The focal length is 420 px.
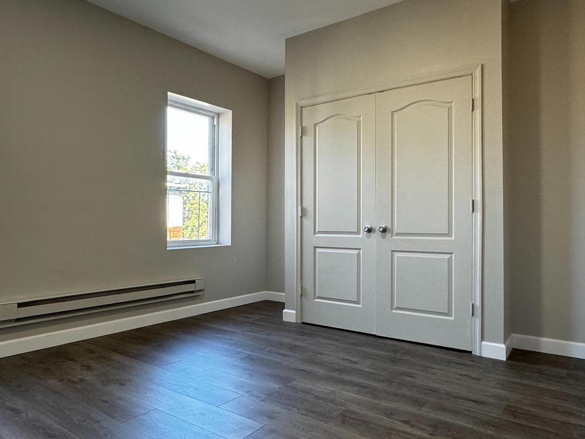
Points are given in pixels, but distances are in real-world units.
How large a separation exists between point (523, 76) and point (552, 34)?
352mm

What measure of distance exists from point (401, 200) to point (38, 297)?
3047 mm

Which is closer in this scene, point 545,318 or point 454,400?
point 454,400

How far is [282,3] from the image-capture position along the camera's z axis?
3722mm

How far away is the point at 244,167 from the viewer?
5292 millimetres

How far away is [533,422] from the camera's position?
2106 mm

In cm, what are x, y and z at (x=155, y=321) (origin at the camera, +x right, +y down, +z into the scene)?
(-136, 102, 422)

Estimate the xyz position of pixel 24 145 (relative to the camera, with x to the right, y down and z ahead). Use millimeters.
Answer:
(-2077, -571, 3306)

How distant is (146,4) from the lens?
3.74 m

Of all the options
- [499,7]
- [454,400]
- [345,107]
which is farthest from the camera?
[345,107]

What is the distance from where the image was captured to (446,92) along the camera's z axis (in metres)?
3.39

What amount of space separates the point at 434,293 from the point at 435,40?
6.79 feet

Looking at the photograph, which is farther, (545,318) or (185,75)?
(185,75)

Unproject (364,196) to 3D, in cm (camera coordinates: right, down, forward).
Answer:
(66, -21, 385)

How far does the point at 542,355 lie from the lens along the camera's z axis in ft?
10.6

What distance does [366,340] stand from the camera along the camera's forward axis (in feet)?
12.0

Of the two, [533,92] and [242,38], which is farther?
[242,38]

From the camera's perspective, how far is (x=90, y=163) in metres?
3.74

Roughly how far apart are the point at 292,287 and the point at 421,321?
4.46ft

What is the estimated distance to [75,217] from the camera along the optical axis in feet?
11.9

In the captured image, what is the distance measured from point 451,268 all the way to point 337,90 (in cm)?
195

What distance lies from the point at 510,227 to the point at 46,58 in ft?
13.1

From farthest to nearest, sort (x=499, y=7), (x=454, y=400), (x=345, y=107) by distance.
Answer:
(x=345, y=107), (x=499, y=7), (x=454, y=400)
